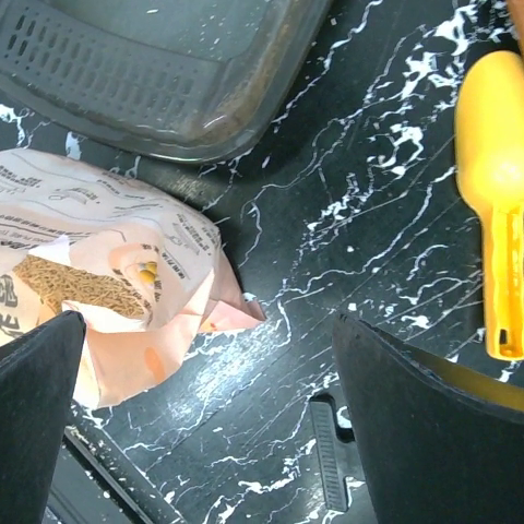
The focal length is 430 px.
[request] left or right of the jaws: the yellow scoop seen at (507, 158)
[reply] The yellow scoop seen at (507, 158)? right.
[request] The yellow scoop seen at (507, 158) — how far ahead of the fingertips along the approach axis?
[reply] Something like 16.6 centimeters.
